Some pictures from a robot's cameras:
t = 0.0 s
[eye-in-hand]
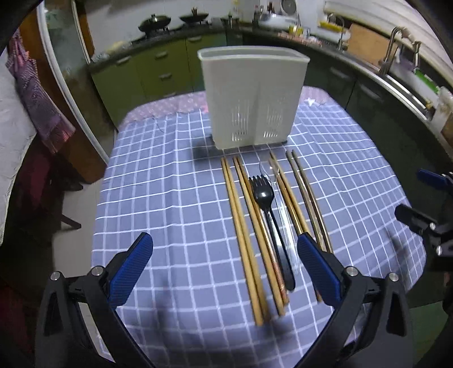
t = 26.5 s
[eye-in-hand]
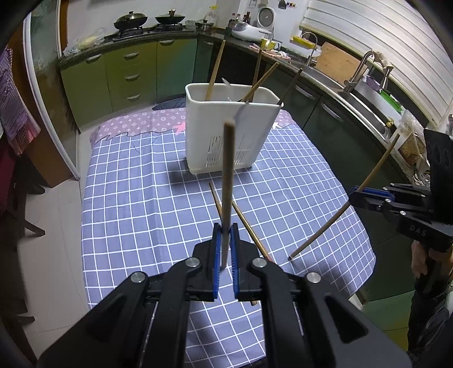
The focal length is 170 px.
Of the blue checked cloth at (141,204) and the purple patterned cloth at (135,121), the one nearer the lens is the blue checked cloth.
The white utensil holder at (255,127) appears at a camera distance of 263 millimetres.
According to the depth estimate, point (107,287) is 186 millimetres from the camera.
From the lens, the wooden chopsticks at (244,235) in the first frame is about 222 millimetres away.
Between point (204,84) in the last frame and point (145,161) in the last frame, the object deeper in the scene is point (145,161) in the last frame.
